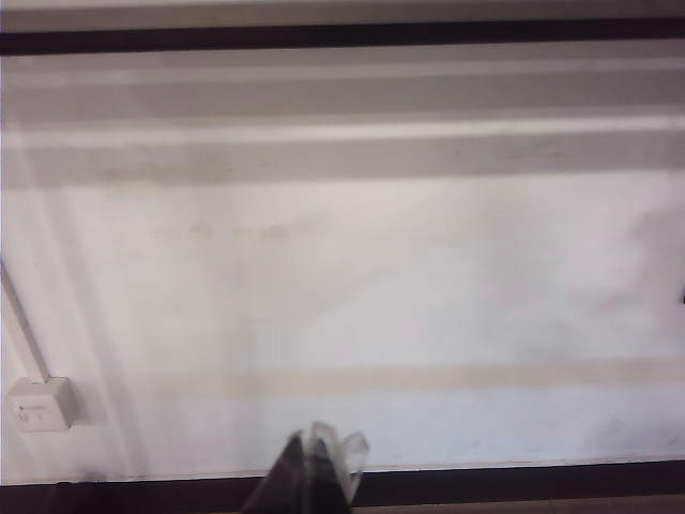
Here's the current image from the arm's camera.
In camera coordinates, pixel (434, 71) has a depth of 63.1 centimetres.
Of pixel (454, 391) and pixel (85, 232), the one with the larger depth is pixel (454, 391).
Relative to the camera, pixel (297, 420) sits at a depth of 93.0 centimetres.
